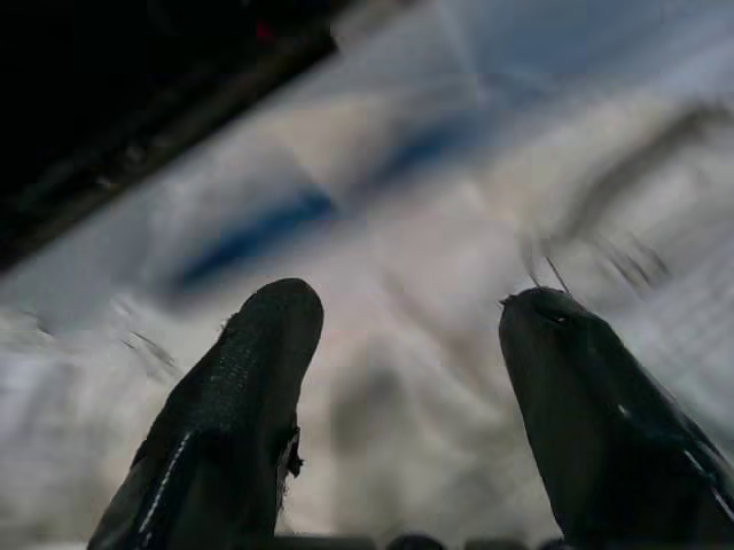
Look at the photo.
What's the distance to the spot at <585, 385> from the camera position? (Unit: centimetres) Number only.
6.8

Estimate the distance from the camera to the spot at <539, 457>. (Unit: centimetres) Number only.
8.2

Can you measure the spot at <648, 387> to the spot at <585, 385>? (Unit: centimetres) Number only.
0.8

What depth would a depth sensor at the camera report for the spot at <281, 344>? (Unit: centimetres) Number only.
7.7

